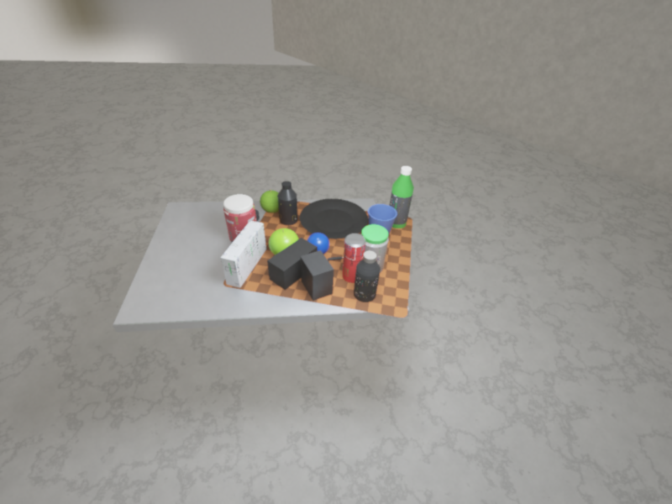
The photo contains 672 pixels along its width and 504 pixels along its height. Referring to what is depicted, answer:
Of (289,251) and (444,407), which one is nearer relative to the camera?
(289,251)

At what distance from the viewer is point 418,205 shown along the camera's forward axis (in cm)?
239.2

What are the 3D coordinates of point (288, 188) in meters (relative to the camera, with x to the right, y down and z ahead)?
(-0.142, -0.189, 1.075)

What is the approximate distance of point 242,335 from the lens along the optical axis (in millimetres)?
1562

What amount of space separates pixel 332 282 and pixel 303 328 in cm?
76.1

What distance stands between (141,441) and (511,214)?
231.3 centimetres

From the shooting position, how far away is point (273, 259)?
0.92 m

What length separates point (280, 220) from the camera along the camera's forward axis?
3.765 feet

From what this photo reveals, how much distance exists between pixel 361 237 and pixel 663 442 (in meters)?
1.38

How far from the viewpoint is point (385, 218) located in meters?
1.12

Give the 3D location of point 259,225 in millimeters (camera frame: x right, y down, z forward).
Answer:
(-207, -72, 982)

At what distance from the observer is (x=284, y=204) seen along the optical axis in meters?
1.09

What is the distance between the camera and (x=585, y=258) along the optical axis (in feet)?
6.72

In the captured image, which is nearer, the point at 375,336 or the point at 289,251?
the point at 289,251

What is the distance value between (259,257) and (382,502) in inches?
33.51

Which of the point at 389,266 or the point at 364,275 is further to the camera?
the point at 389,266

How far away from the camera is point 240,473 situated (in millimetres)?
1163
